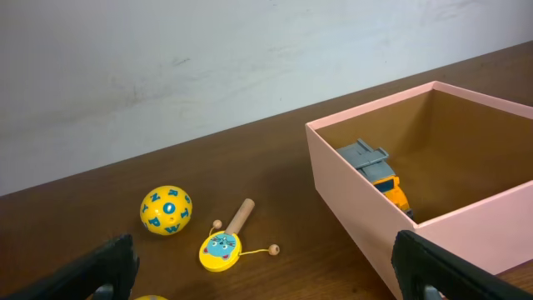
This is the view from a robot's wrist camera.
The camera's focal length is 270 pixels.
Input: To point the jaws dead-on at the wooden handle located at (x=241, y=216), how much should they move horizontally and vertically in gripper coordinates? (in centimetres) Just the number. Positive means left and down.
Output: [3.2, 15.5]
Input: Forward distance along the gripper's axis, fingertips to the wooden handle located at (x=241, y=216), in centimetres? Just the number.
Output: 20.3
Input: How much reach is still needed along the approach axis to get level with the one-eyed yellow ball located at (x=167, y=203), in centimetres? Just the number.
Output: 19.8
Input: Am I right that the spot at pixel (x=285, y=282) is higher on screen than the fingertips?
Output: no
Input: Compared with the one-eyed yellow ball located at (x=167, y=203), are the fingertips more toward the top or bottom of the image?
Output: bottom
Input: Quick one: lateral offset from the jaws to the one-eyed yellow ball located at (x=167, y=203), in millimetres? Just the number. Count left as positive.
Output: 122
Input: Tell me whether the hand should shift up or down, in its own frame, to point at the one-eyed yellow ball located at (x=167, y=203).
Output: down
